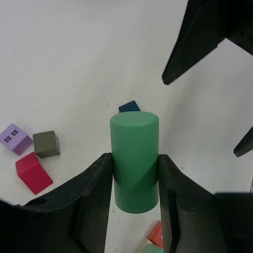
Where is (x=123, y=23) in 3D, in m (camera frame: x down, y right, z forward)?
(-0.204, -0.006, 0.459)

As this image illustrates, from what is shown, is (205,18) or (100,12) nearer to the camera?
(205,18)

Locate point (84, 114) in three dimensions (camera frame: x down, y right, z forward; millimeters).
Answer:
(-20, -68, 378)

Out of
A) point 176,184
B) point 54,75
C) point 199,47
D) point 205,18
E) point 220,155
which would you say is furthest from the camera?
point 54,75

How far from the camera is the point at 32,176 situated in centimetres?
31.5

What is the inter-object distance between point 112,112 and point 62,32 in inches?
7.41

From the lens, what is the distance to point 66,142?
0.36 metres

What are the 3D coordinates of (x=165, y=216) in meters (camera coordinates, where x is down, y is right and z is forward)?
(0.038, 0.016, 0.093)

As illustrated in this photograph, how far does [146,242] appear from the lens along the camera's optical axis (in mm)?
285

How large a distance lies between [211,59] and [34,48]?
0.33 meters

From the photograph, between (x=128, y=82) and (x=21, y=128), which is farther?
(x=128, y=82)

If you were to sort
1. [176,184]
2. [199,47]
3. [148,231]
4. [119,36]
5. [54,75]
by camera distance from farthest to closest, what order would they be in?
1. [119,36]
2. [54,75]
3. [148,231]
4. [199,47]
5. [176,184]

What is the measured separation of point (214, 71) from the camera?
0.42m

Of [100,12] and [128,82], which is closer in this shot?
[128,82]

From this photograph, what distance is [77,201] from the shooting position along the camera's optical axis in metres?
0.08

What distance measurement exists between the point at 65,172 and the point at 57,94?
0.440ft

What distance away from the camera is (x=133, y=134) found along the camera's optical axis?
128 millimetres

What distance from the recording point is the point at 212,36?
0.21 meters

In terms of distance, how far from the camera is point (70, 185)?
96mm

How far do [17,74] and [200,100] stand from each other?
1.040ft

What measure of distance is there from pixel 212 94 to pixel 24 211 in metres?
0.41

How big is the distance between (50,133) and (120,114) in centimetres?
21.5

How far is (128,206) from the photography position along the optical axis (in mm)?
143
